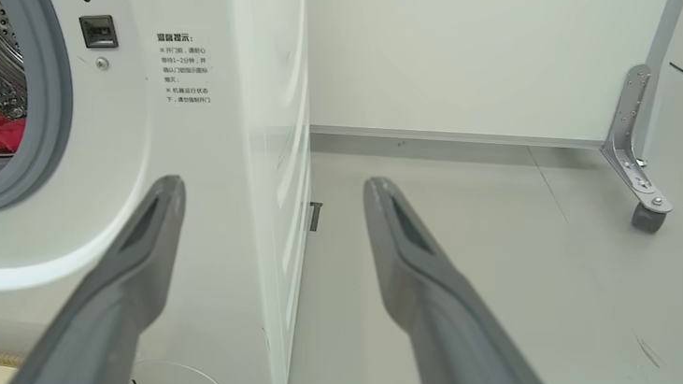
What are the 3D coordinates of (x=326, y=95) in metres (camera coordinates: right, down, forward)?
(-0.031, -0.190, 0.895)

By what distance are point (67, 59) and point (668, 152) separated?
114.0cm

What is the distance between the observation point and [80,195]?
33.9 cm

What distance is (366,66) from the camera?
2.814 ft

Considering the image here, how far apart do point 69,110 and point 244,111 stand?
133 mm

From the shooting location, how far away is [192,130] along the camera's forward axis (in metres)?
0.29

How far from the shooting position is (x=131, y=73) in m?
0.28

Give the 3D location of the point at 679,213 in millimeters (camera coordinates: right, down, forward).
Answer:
(575, 36, 887)

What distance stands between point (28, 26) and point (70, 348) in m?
0.28

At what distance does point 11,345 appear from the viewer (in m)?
0.43

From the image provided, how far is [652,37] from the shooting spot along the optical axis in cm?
80.8

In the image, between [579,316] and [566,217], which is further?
[566,217]

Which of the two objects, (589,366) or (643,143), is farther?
(643,143)

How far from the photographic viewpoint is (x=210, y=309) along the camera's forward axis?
0.39m

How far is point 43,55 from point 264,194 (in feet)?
0.60

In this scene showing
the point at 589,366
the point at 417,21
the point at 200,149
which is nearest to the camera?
the point at 200,149

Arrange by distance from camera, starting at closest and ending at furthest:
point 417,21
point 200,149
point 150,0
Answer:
1. point 150,0
2. point 200,149
3. point 417,21

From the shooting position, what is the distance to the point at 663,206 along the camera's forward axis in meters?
0.81

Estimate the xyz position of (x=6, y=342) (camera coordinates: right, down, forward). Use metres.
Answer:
(-0.350, 0.160, 0.426)

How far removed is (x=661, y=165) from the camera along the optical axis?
1.01 meters

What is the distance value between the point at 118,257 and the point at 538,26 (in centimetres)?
85.5

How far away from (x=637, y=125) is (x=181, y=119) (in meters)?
0.89

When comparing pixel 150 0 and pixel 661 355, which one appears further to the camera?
pixel 661 355
